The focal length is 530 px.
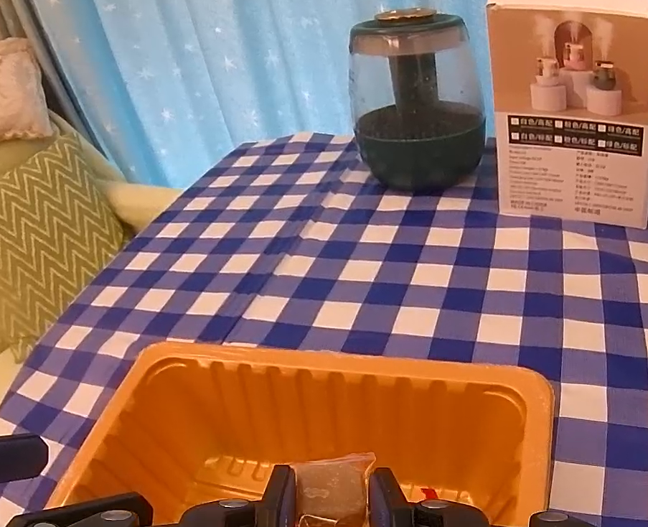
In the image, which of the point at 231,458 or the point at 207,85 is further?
the point at 207,85

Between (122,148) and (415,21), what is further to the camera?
(122,148)

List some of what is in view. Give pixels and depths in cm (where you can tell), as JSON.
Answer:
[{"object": "orange tray", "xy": [333, 375], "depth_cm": 24.8}, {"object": "clear-wrapped brown snack", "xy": [331, 490]}]

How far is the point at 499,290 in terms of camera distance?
1.202ft

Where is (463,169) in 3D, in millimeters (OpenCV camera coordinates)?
(130, -91, 491)

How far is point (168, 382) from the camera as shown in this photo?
28.0cm

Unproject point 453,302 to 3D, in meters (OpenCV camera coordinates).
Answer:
(0.090, 0.026, 0.365)

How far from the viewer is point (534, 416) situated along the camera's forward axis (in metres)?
0.203

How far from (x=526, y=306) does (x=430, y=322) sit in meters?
0.067

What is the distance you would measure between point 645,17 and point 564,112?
0.342ft

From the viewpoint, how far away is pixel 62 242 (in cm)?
105.7

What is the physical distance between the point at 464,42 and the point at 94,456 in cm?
43.8

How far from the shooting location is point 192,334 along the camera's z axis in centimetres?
38.8

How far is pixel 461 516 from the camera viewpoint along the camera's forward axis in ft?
0.283

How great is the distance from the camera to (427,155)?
1.569ft

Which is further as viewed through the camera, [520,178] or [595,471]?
[520,178]

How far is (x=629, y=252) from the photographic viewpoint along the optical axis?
374mm

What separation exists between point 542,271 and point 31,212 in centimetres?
102.6
